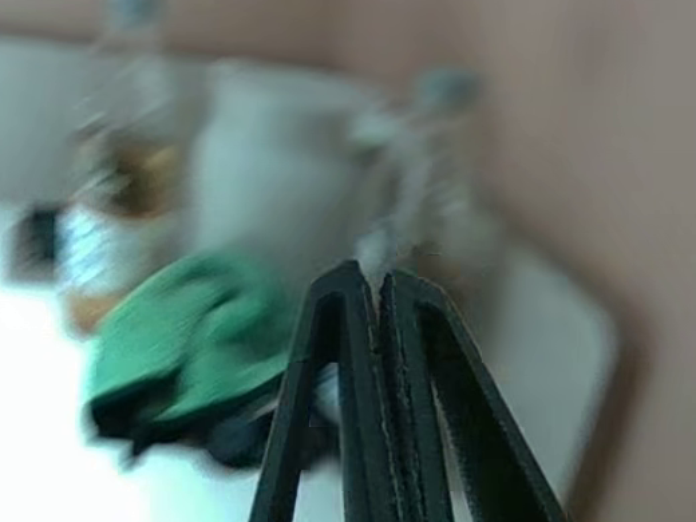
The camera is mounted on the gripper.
How far does the green fleece cloth lie from the point of view of this shot? Answer: Approx. 0.514 metres
Is the green fleece cloth small enough across to fit a 0.2 metres opening? Write 1 for yes and 0 for no. Answer: 1
